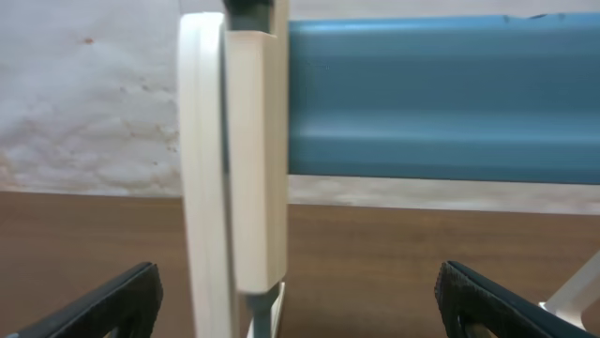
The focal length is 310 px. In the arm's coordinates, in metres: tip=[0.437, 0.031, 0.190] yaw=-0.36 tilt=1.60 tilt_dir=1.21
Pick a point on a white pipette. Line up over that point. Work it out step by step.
White pipette: pixel (255, 161)
Spot straight below the gripper: below the picture
Offset right in the picture: about -0.019 m
Offset up in the picture: about 0.041 m
Picture right, in the arm's axes = (cos(yaw), sin(yaw)) = (cos(-0.36), sin(-0.36)) = (0.936, -0.352)
Picture up, in the arm's axes = (-sin(yaw), cos(yaw)) = (0.352, 0.936)
Move = offset right * picture right + offset up * picture up = -0.019 * (0.936, -0.352) + 0.041 * (0.352, 0.936) = (-0.003, 0.045) m
New position = tip + move = (0.437, 0.031) + (-0.003, 0.045) = (0.434, 0.076) m
Length of the move = sqrt((-0.003)^2 + 0.045^2) = 0.045 m
Lined up before the move (within 0.02 m)? 0.045 >= 0.02, so no
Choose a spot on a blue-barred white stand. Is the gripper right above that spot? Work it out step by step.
Blue-barred white stand: pixel (441, 103)
Spot straight below the gripper: below the picture
Offset right in the picture: about 0.064 m
Offset up in the picture: about 0.068 m
Picture right, in the arm's axes = (cos(yaw), sin(yaw)) = (cos(-0.36), sin(-0.36)) = (0.936, -0.352)
Picture up, in the arm's axes = (-sin(yaw), cos(yaw)) = (0.352, 0.936)
Move = offset right * picture right + offset up * picture up = 0.064 * (0.936, -0.352) + 0.068 * (0.352, 0.936) = (0.084, 0.041) m
New position = tip + move = (0.437, 0.031) + (0.084, 0.041) = (0.521, 0.072) m
Length of the move = sqrt(0.084^2 + 0.041^2) = 0.093 m
Lined up (within 0.02 m)? 0.093 >= 0.02, so no
